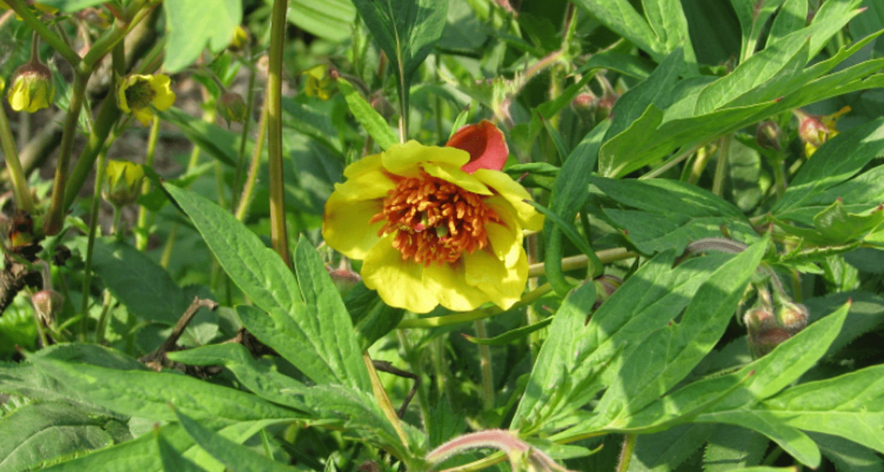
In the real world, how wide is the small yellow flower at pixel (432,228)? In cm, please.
That'd be about 6.4 cm.
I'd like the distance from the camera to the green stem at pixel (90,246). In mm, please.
That's 428 mm.
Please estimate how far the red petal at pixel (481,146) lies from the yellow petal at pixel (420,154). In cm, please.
I'd say 2.4 cm.
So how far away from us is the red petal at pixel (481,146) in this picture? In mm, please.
Its depth is about 347 mm.
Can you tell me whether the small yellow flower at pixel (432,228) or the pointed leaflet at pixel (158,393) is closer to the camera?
Should be the pointed leaflet.
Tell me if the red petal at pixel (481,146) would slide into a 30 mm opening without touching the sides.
yes
